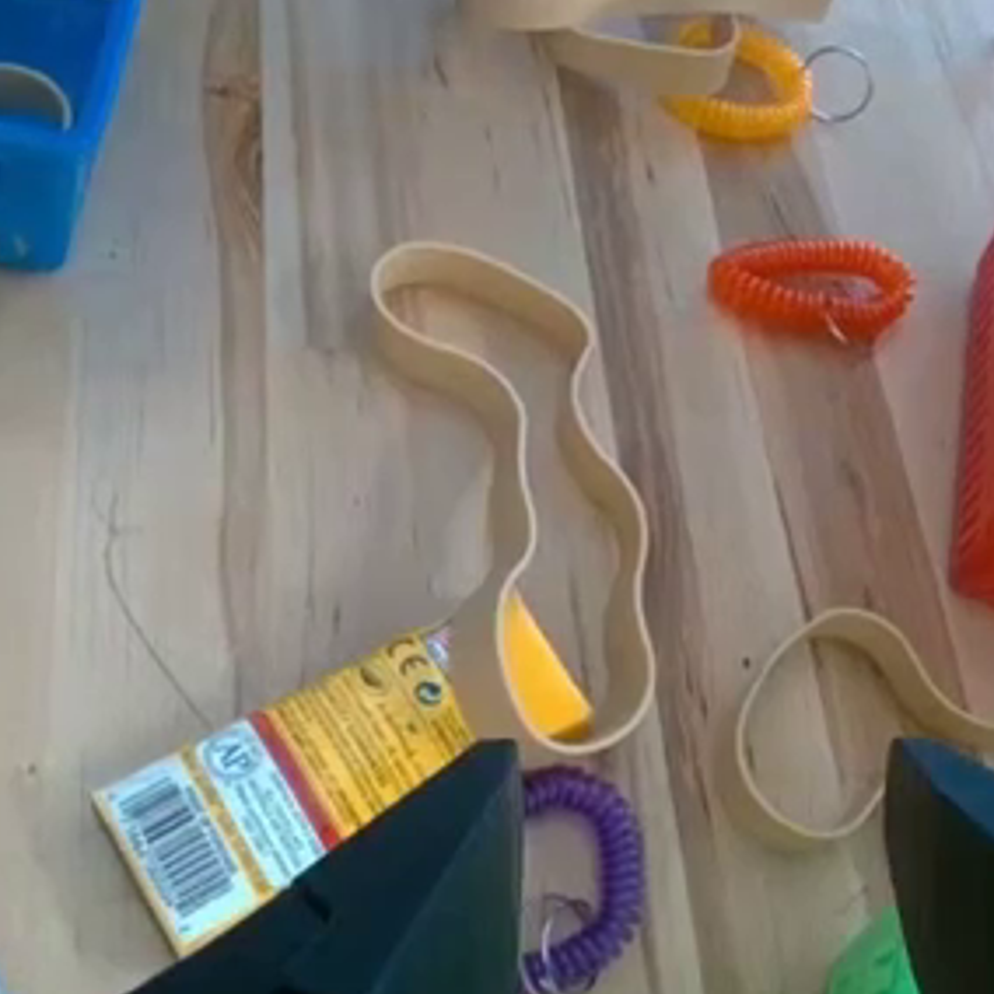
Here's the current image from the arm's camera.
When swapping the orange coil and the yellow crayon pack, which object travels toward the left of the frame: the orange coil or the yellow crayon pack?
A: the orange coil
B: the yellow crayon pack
A: the orange coil
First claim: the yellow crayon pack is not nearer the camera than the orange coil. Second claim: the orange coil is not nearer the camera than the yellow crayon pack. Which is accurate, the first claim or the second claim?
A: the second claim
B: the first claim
A: the second claim
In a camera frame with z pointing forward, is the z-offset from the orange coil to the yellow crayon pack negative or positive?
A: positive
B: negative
B: negative
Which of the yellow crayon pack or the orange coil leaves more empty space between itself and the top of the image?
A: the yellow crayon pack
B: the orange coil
A: the yellow crayon pack
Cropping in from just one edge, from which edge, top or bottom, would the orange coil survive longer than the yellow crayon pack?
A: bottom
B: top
A: bottom
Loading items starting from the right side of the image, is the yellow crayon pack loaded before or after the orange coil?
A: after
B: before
A: after
